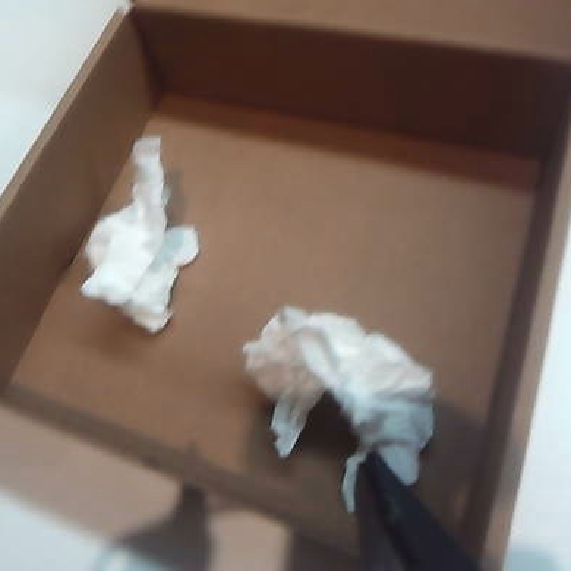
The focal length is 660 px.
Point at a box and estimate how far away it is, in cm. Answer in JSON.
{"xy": [346, 44], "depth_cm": 28.1}
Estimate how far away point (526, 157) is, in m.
0.293
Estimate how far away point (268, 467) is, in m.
0.253
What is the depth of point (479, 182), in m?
0.292
